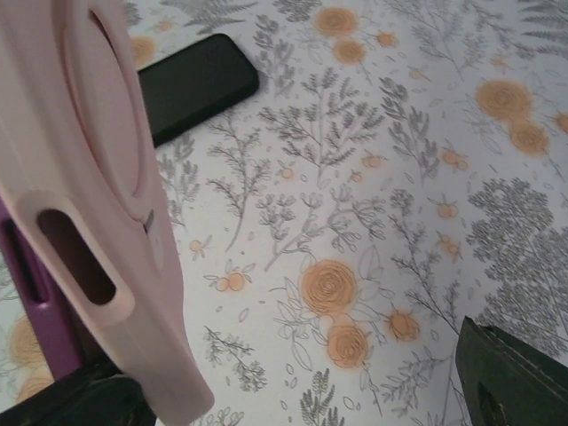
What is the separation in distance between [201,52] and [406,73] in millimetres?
187

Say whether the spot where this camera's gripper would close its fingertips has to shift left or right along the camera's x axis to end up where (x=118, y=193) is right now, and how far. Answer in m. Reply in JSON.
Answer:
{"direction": "left", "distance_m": 0.048}

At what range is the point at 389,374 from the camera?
9.34 inches

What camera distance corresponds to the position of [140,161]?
116 mm

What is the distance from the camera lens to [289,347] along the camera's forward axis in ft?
0.823

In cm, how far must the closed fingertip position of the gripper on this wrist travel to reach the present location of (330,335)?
16.5

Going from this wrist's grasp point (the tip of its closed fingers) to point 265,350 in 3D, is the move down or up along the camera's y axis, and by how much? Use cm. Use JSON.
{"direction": "down", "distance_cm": 5.6}

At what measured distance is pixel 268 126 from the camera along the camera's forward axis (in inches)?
12.79

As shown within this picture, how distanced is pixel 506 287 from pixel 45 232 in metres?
0.271

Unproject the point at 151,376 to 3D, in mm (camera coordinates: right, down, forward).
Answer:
(-28, 34, 82)

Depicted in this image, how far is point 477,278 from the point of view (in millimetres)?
255

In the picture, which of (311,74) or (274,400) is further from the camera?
(311,74)

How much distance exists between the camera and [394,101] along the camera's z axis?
322mm

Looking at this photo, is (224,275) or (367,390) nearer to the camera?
(367,390)

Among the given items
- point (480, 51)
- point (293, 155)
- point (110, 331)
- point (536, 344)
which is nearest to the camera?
point (110, 331)

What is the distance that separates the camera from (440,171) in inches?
11.45

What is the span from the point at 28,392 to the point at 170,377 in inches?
9.42

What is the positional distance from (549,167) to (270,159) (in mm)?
221

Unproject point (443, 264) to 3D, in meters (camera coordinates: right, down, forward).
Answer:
(0.113, 0.036, 0.262)

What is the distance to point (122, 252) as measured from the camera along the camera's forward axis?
76mm

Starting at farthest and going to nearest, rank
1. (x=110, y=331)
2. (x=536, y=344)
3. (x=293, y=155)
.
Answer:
(x=293, y=155) > (x=536, y=344) > (x=110, y=331)

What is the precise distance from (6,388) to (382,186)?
29.3cm

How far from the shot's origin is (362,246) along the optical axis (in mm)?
274

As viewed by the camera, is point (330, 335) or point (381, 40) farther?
point (381, 40)

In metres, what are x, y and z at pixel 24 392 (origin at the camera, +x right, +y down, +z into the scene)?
(-0.169, 0.117, 0.258)

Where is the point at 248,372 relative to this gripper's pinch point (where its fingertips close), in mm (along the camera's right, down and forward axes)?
(-31, 68, 153)

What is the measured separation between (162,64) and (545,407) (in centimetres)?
36.7
